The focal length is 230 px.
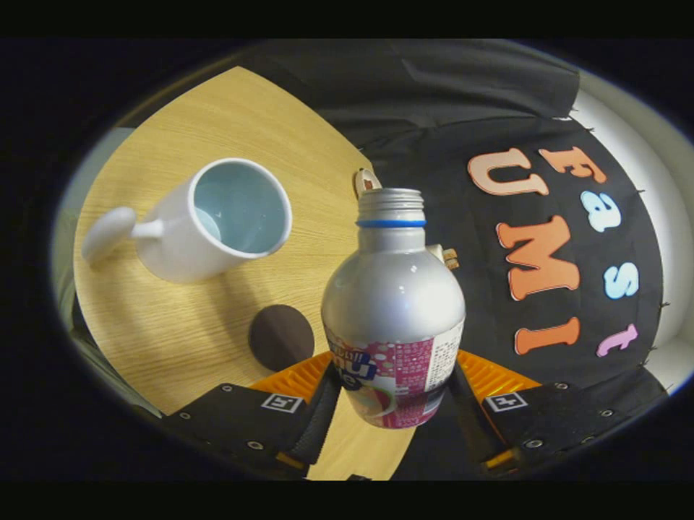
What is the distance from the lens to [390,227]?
93mm

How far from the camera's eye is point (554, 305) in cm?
54.6

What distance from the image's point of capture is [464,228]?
72.2cm

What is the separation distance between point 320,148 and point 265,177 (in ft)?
1.331

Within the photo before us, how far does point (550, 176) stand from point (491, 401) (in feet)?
3.262

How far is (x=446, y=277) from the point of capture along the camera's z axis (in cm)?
9.5

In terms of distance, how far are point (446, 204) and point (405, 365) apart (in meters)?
0.795

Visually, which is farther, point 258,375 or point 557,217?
point 557,217

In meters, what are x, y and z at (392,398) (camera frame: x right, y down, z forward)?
(0.020, 0.081, 0.097)

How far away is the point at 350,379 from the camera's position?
10.5cm

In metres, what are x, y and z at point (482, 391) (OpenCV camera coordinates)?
(0.058, 0.069, 0.075)

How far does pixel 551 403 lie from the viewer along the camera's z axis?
0.141ft

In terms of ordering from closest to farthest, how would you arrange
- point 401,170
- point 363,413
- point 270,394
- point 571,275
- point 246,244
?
point 270,394
point 363,413
point 246,244
point 571,275
point 401,170

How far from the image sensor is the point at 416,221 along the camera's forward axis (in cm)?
9.4

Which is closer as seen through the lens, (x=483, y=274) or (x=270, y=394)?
(x=270, y=394)

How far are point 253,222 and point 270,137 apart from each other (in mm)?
252

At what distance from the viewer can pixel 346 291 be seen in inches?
3.76

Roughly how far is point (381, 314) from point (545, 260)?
0.819 metres

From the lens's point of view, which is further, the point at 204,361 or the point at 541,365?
the point at 541,365

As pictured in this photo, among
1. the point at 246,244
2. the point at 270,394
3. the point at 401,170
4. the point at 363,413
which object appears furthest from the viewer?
the point at 401,170

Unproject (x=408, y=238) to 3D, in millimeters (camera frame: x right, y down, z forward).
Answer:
(25, -10, 95)

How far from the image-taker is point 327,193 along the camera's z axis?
47.3 centimetres

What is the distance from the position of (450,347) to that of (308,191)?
381 mm
